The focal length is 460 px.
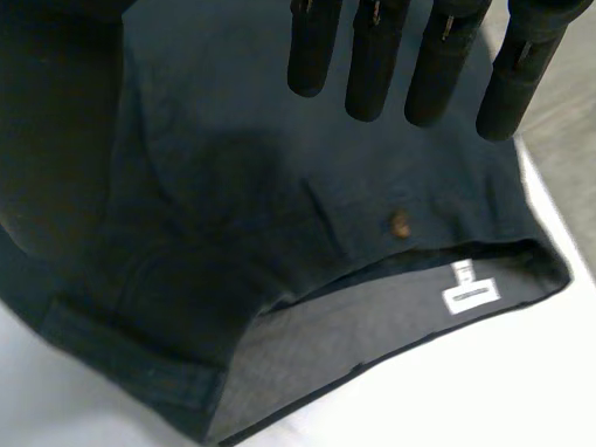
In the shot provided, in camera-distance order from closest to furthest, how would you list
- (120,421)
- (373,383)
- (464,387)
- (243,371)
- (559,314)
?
1. (120,421)
2. (243,371)
3. (373,383)
4. (464,387)
5. (559,314)

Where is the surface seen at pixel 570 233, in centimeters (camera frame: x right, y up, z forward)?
(33.7, -1.2, 56.0)

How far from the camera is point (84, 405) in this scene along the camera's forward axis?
0.149 m

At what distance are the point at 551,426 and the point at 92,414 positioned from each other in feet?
1.024

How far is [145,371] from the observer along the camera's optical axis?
164mm

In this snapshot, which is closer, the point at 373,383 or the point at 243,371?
the point at 243,371

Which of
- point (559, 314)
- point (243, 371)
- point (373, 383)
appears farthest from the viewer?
point (559, 314)

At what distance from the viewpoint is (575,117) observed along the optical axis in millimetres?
559

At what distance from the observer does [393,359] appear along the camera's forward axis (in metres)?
0.252

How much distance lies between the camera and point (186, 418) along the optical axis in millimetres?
165

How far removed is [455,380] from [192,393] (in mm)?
176

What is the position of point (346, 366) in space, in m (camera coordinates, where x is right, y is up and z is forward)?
(0.024, -0.071, 0.226)

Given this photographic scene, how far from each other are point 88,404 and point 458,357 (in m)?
0.222

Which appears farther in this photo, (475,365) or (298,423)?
(475,365)

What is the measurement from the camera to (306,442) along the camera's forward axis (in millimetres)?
194

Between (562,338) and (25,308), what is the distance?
0.418m

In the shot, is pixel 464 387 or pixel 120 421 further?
pixel 464 387

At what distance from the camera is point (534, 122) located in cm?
59.5

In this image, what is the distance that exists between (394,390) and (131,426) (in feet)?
0.457

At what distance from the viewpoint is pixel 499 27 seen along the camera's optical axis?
24.85 inches

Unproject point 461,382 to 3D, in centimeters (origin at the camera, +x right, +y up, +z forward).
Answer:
(10.0, -9.8, 28.0)

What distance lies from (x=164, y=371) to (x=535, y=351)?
309 millimetres

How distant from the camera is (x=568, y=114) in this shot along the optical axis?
56.5 centimetres
